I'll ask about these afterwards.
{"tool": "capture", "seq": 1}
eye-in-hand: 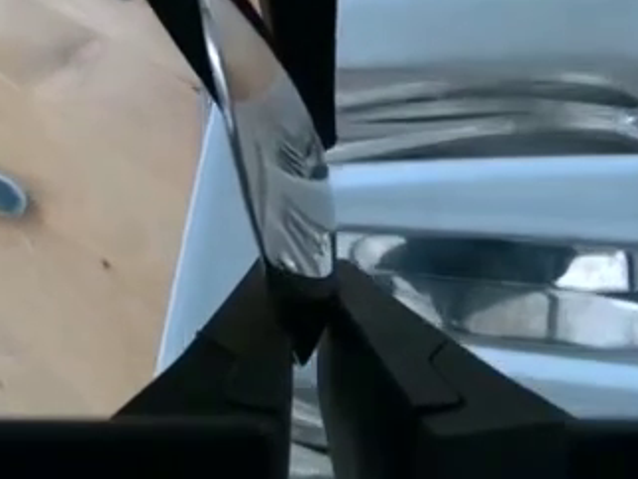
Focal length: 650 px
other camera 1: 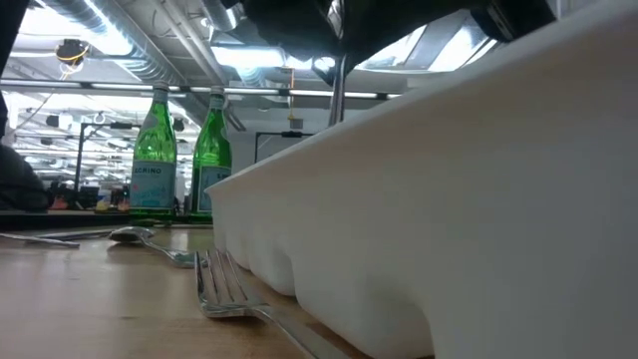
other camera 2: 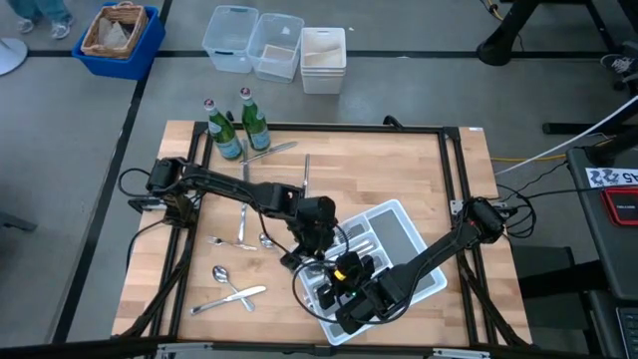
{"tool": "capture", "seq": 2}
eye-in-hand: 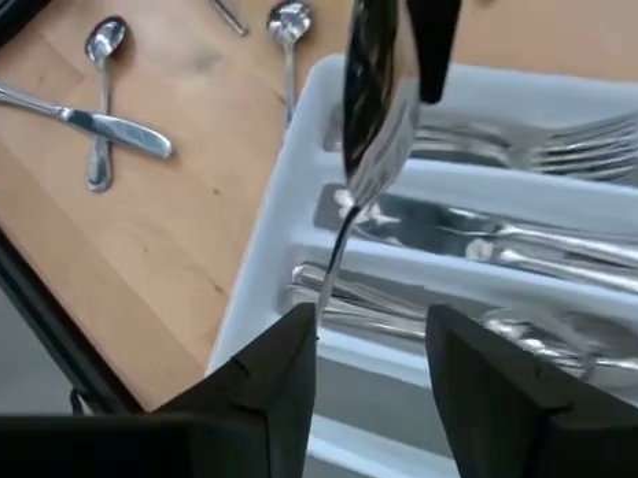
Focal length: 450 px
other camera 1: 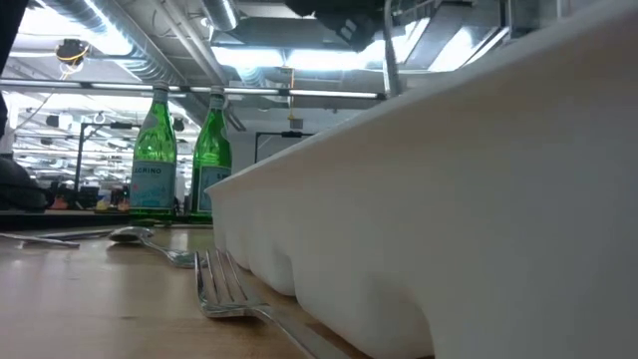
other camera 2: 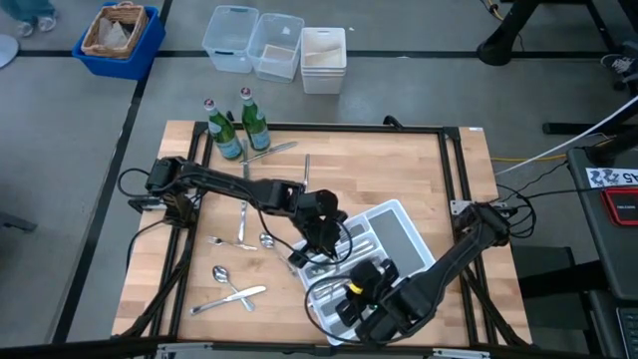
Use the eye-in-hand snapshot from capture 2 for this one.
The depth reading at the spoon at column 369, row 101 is 4.1 in.
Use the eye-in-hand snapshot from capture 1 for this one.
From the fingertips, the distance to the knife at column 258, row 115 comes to 1.4 in.
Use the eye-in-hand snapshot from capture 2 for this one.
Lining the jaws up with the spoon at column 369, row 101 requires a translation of 0.1 in left and 2.0 in up.
